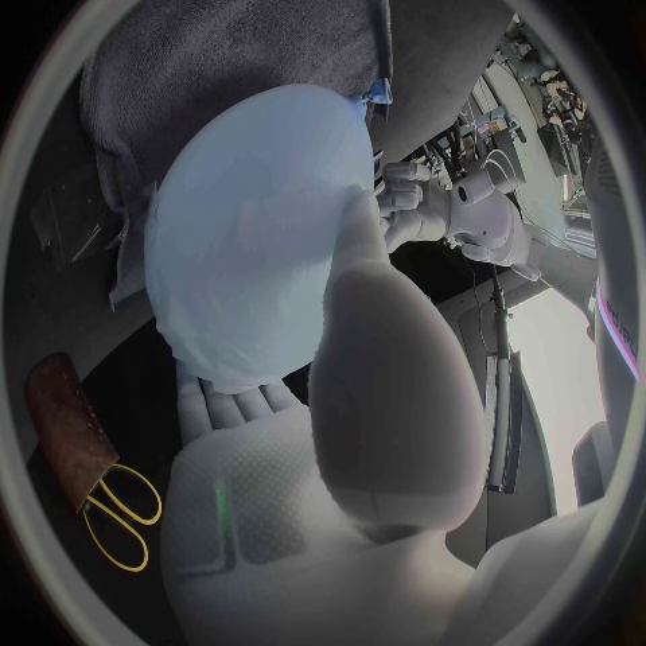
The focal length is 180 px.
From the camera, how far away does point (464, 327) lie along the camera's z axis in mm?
1729

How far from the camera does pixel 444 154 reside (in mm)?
470

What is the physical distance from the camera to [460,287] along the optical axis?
212.9 centimetres

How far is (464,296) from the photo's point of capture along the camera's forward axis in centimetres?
203.7

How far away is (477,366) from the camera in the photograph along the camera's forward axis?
1323 millimetres

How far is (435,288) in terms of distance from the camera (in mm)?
2313

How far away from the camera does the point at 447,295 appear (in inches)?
89.30

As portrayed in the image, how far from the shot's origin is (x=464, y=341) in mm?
1617

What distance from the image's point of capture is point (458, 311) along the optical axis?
1972 millimetres
